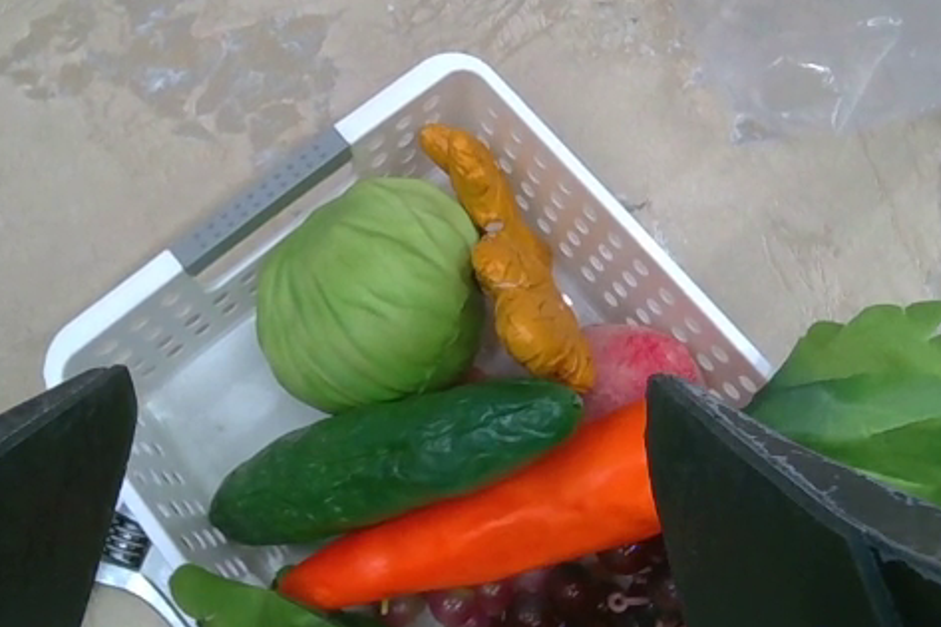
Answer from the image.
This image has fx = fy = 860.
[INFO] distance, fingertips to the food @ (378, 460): 15cm
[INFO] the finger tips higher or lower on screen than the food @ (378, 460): higher
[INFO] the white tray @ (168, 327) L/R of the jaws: left
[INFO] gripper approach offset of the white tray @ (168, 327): 13cm
